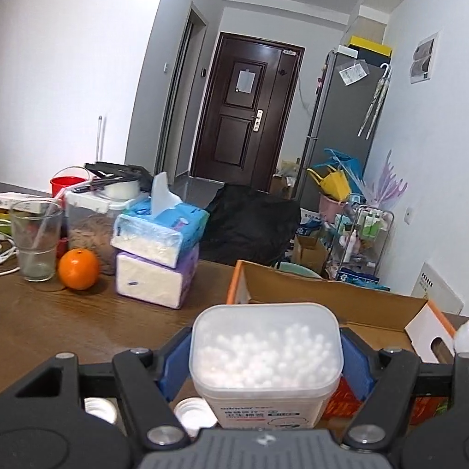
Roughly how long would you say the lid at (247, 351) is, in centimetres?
5.4

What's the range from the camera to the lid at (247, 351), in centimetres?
11.9

